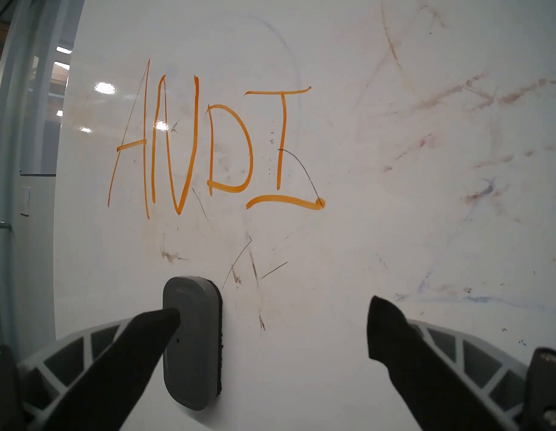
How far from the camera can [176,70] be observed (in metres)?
0.295

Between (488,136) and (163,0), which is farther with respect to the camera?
(163,0)

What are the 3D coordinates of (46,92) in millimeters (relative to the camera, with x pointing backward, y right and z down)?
(-1138, -1007, -554)

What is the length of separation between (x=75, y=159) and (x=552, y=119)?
0.511 metres

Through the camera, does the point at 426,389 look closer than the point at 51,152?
Yes

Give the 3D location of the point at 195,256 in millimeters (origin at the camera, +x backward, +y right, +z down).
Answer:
(-278, -79, 38)

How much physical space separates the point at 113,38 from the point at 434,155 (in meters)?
0.411

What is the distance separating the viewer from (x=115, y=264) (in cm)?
33.9

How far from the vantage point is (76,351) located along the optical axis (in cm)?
6.9

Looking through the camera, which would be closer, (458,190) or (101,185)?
(458,190)

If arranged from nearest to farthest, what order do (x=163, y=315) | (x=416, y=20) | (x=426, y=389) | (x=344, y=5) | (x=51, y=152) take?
(x=426, y=389) < (x=163, y=315) < (x=416, y=20) < (x=344, y=5) < (x=51, y=152)

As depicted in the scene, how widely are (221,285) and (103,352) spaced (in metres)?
0.199

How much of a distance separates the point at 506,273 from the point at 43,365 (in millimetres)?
219

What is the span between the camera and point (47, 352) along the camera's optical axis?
2.45 inches

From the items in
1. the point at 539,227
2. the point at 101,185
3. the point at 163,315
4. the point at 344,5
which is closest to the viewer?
the point at 163,315

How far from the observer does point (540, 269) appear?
15.1 centimetres

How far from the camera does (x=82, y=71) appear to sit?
1.286 ft

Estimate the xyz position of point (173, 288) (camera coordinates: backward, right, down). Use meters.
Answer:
(-0.261, -0.096, 0.066)

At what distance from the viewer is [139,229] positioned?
0.319 meters

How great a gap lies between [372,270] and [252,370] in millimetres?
139

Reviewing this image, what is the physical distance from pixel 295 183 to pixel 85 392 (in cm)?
19.3

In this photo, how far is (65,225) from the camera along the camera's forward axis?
1.315 feet

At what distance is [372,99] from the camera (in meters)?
0.202
